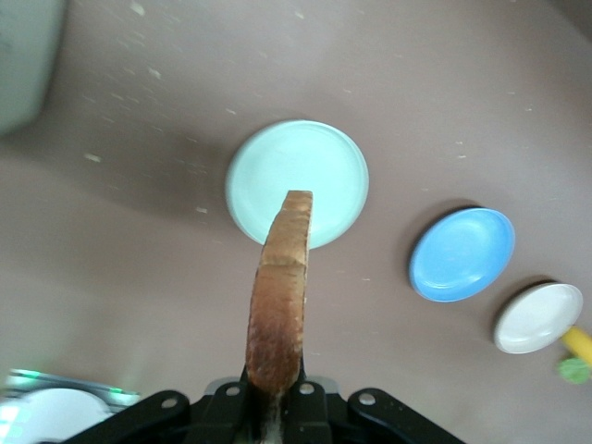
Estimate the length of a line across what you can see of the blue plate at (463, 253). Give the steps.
Real size: about 19.6 cm
Opposite edges: (421, 294), (502, 214)
Size in the image = sqrt((502 - 421)^2 + (294 - 214)^2) = 114 px
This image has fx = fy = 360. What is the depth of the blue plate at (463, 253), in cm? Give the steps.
Depth = focal length * real size / size in the image = 360 * 19.6 / 114 = 61.9 cm
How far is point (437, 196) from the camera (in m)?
0.59
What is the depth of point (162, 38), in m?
0.41
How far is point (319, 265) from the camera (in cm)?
61.1
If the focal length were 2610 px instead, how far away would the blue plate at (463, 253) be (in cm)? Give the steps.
Depth = focal length * real size / size in the image = 2610 * 19.6 / 114 = 448.7 cm
